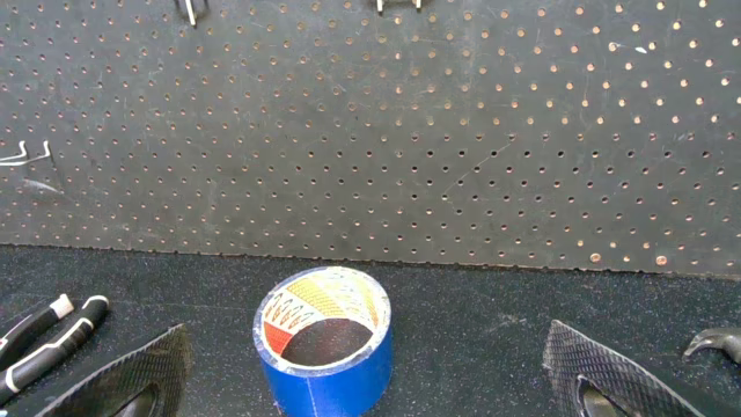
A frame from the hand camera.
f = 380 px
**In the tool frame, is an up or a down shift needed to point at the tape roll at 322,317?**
It's down.

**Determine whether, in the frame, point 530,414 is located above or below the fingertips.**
Point 530,414 appears below the fingertips in the frame.

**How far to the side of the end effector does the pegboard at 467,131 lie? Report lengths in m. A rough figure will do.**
Estimate: 0.07 m right.

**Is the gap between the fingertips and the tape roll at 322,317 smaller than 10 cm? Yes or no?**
no

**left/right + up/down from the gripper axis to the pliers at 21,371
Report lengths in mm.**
It's 247 mm left and 151 mm down.

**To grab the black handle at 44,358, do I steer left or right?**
The black handle at 44,358? left.

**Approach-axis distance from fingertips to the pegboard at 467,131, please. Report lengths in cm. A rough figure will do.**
Approximately 22 cm.

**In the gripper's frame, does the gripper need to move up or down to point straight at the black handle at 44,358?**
Go down.

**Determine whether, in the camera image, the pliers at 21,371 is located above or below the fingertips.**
In the camera image, the pliers at 21,371 is below the fingertips.

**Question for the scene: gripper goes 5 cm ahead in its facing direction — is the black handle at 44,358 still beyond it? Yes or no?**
yes

